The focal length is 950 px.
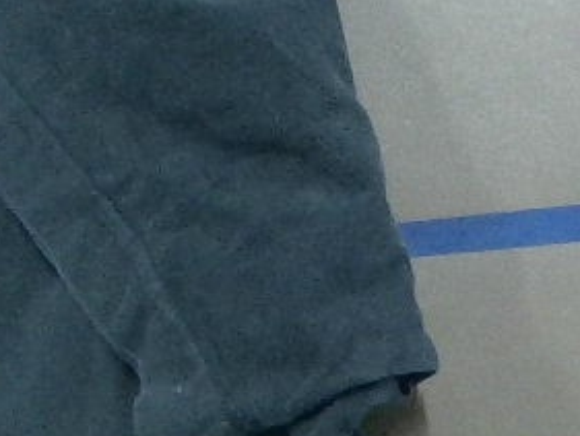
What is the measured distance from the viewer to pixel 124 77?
26.0 centimetres

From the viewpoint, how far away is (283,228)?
0.238 m

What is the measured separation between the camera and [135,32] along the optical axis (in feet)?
0.842

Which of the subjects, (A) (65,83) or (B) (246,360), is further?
(A) (65,83)

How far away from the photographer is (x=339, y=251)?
0.234 meters

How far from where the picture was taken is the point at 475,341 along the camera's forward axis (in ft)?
0.834

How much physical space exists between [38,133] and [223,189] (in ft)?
0.198

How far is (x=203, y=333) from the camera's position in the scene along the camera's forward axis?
23.7cm

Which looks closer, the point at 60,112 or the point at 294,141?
the point at 294,141

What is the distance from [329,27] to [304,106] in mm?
25

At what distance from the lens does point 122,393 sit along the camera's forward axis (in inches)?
10.35

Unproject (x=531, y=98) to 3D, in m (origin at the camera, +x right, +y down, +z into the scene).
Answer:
(0.066, -0.033, 0.260)

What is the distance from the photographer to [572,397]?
24.8 cm

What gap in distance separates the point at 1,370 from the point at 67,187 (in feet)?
0.182

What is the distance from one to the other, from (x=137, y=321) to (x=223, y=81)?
0.066 metres

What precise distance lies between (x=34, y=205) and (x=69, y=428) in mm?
63

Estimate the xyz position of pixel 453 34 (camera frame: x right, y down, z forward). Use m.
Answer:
(0.045, -0.051, 0.266)

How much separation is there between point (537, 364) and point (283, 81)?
0.100 m

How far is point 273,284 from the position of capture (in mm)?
234

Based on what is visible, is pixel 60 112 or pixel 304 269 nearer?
pixel 304 269

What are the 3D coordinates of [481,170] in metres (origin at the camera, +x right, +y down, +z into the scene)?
(0.053, -0.013, 0.260)
